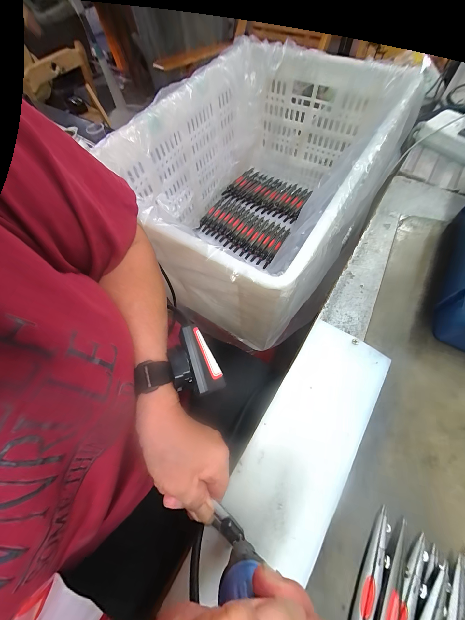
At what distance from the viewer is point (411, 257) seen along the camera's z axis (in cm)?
31.6

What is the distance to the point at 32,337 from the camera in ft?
0.393

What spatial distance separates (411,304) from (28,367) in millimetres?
389

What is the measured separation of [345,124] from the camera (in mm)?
431

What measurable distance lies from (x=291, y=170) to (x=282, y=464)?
618 millimetres

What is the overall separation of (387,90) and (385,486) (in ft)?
1.863

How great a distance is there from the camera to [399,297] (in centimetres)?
29.3

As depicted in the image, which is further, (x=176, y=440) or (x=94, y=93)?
(x=94, y=93)

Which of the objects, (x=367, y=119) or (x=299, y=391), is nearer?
(x=299, y=391)

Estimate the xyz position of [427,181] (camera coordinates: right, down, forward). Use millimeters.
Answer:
(328, -216, 371)

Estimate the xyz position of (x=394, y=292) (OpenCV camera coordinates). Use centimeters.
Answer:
(21.8, -2.4, 29.6)

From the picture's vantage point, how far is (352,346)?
26.3cm

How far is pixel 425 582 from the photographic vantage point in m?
0.182

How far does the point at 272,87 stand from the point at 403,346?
0.583m

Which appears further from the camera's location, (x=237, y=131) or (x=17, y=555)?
(x=237, y=131)

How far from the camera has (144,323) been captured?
0.218 metres

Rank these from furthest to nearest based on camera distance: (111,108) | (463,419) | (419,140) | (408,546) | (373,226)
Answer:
(111,108) → (419,140) → (373,226) → (463,419) → (408,546)

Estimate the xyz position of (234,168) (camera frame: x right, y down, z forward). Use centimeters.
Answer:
(0.5, -37.1, 57.7)

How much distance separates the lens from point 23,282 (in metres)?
0.122

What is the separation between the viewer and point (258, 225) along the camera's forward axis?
0.541 m

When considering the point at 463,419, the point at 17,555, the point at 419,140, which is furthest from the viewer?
the point at 419,140

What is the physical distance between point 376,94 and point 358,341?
0.464m

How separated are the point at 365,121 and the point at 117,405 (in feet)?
2.061
